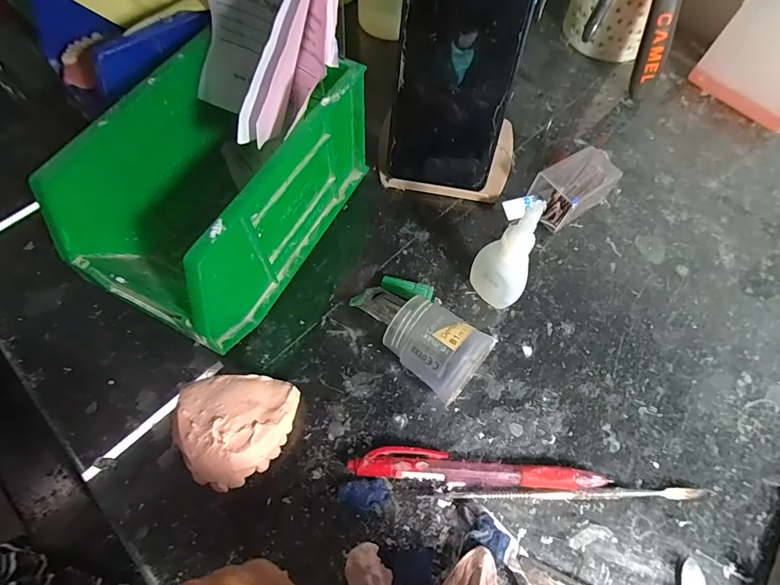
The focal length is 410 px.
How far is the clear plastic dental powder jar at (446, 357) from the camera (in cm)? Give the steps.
Opposite edges: (395, 315), (474, 374)
Physical size across the view ~ 5.6 cm
Size in pixels = sqrt((474 - 395)**2 + (374 - 315)**2) = 99 px
Depth = focal length * physical size / size in pixels = 410 * 5.6 / 99 = 23.2 cm
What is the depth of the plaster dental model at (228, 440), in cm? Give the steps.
Opposite edges: (172, 429), (292, 429)
Physical size across the view ~ 6.5 cm
Size in pixels = 292 - 172 = 120 px
Depth = focal length * physical size / size in pixels = 410 * 6.5 / 120 = 22.2 cm
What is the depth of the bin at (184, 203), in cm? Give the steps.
Opposite edges: (358, 62), (170, 326)
Physical size across the view ~ 19.8 cm
Size in pixels = sqrt((358 - 170)**2 + (326 - 62)**2) = 324 px
Depth = focal length * physical size / size in pixels = 410 * 19.8 / 324 = 25.1 cm
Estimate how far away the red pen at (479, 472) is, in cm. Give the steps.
Opposite edges: (356, 458), (604, 486)
Physical size across the view ~ 13.5 cm
Size in pixels = sqrt((604 - 356)**2 + (486 - 458)**2) = 250 px
Depth = focal length * physical size / size in pixels = 410 * 13.5 / 250 = 22.1 cm
